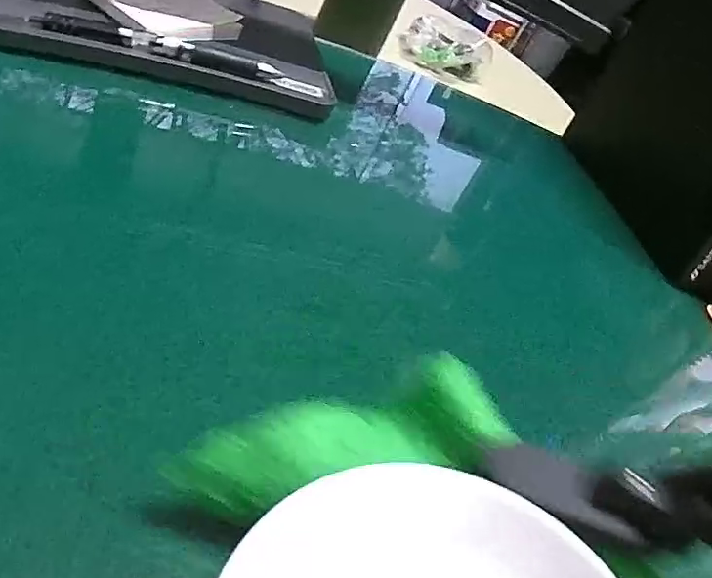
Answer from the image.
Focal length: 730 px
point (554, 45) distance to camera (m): 2.627
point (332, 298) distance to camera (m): 0.283
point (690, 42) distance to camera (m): 0.494
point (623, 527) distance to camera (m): 0.162
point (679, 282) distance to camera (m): 0.483
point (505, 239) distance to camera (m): 0.402
